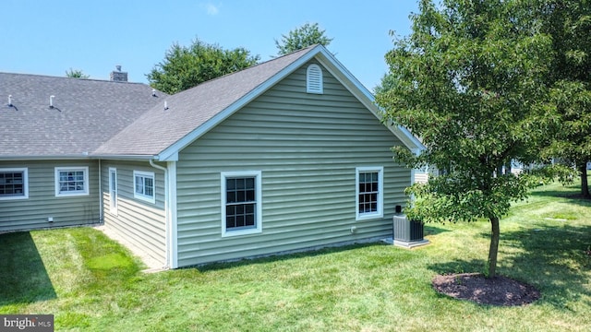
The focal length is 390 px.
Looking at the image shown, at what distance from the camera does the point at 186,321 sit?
18.8ft

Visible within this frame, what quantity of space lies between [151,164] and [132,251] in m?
2.85

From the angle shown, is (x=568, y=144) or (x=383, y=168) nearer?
(x=568, y=144)

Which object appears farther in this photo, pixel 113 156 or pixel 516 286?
pixel 113 156

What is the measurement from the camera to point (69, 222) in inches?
522

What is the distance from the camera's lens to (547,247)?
10609 millimetres

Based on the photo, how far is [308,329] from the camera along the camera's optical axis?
545 cm

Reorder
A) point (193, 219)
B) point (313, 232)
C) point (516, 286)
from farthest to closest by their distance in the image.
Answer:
1. point (313, 232)
2. point (193, 219)
3. point (516, 286)

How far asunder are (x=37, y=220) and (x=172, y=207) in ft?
24.4

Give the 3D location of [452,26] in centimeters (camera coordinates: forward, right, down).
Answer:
(735, 298, -267)

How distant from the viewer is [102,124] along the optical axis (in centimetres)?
1528

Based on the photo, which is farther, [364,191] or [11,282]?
[364,191]

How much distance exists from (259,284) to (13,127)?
37.0ft

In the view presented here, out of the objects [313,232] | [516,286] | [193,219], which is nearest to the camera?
[516,286]

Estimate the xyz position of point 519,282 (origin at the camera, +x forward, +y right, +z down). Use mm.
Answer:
(7520, 4364, 2277)

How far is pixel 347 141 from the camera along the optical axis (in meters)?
10.7

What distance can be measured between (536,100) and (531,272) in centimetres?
379

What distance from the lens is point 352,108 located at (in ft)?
35.3

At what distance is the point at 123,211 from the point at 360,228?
7.07 metres

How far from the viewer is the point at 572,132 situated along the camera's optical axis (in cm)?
804

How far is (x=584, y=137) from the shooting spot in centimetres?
837

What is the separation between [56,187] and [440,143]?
12.3 metres

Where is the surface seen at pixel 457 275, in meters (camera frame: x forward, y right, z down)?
(7.87, 3.31, 2.23)
